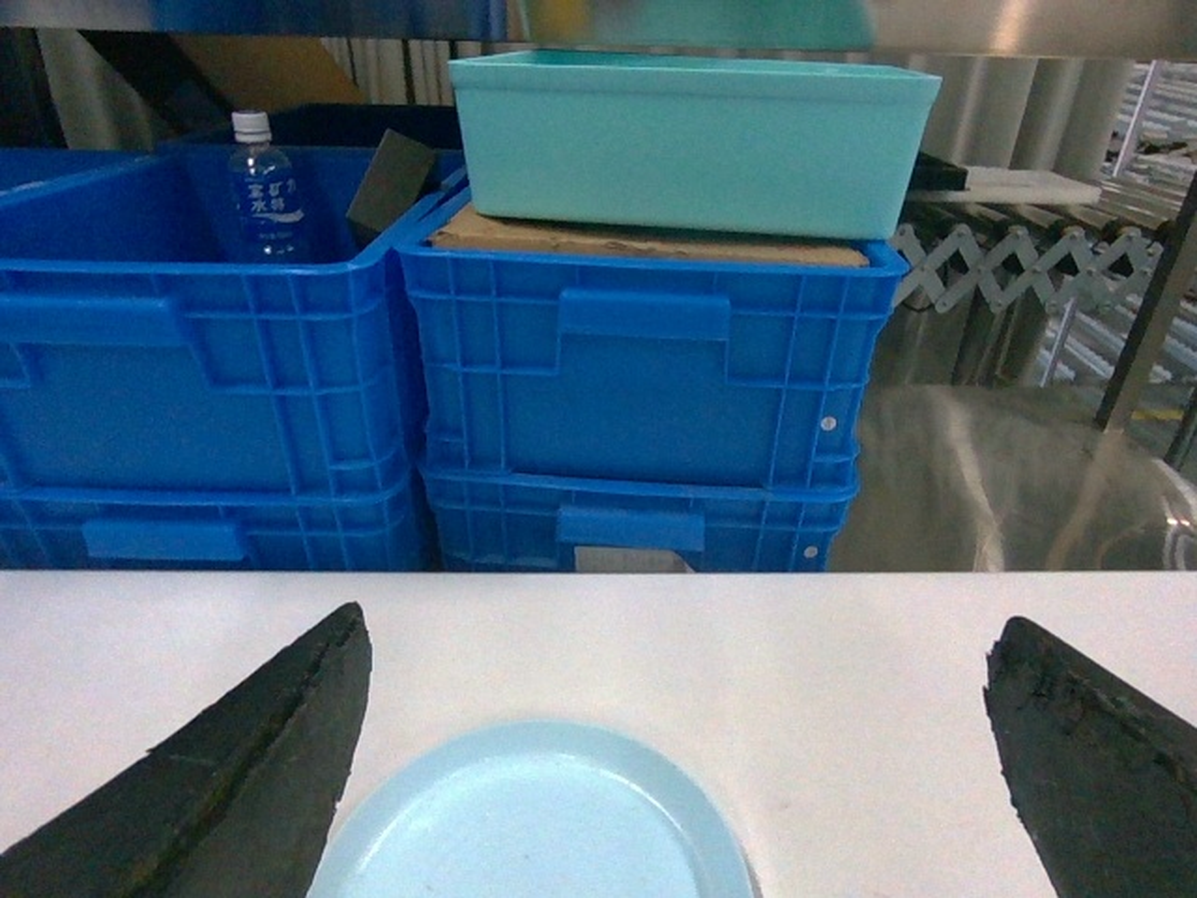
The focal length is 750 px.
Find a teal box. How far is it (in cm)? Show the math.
Location: (692, 143)
Endpoints: (463, 134), (917, 154)
Apparent size = sqrt((917 - 463)^2 + (154 - 134)^2) = 454 px
Real size: about 29.8 cm
Depth = focal length * real size / apparent size = 750 * 29.8 / 454 = 49.2 cm
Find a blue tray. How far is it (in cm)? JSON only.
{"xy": [532, 824], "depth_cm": 35.4}
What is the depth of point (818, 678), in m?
0.445
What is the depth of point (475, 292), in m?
0.462
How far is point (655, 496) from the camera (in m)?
0.529
